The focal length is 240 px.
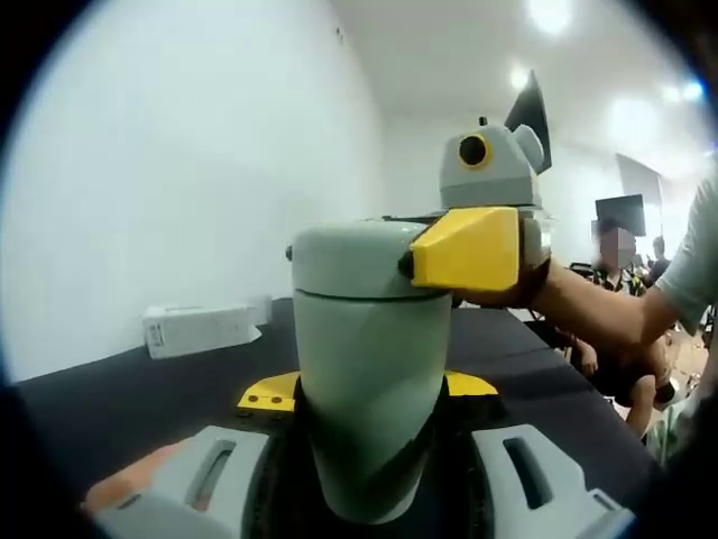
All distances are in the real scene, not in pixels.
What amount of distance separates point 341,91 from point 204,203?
1.163m

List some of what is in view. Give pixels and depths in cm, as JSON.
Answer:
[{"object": "cup", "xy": [371, 372], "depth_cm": 7.0}]

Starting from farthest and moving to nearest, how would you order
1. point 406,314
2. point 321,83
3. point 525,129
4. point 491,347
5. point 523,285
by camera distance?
point 321,83
point 491,347
point 523,285
point 525,129
point 406,314

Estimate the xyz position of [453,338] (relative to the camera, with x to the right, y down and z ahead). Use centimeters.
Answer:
(16.7, 12.9, 40.6)

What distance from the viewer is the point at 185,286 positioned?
1.234 ft

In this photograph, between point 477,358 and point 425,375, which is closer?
point 425,375

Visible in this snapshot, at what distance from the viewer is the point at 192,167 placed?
0.363m

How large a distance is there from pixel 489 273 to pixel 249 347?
1.225 ft

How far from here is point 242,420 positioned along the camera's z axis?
62 millimetres

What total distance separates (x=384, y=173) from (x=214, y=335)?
228.0 centimetres

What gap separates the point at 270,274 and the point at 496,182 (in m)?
0.660

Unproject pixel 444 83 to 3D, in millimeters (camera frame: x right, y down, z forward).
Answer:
(765, -1760, 1641)

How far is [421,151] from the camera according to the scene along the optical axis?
2.214 metres

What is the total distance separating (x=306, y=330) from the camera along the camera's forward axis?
0.256 feet

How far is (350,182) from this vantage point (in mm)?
1337

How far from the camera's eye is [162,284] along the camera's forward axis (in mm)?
319

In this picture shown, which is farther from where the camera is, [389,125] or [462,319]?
[389,125]

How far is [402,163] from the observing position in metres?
2.280
